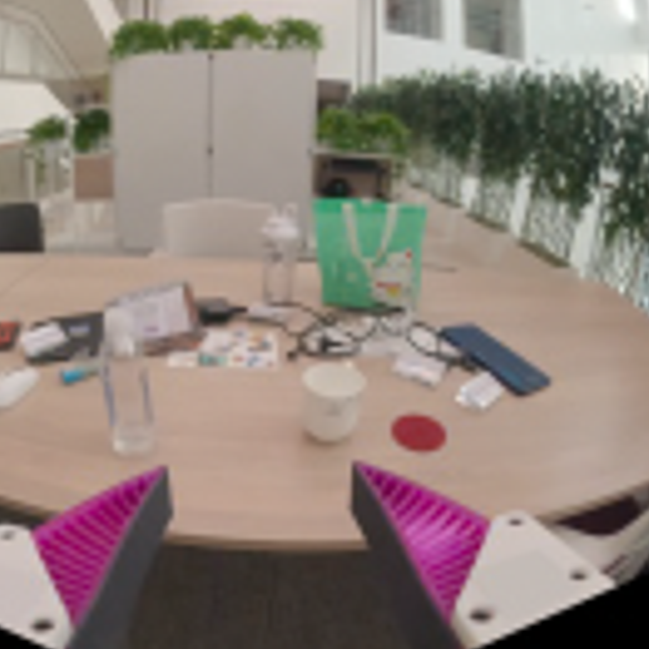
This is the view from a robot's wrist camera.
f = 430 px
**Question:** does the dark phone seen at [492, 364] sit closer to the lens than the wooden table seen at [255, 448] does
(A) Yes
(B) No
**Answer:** (B) No

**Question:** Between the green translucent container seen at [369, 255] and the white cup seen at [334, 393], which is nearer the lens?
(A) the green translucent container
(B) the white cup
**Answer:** (B) the white cup

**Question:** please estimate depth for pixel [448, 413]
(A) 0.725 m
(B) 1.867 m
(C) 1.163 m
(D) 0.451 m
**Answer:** (A) 0.725 m

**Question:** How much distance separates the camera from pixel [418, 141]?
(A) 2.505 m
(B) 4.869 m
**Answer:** (B) 4.869 m

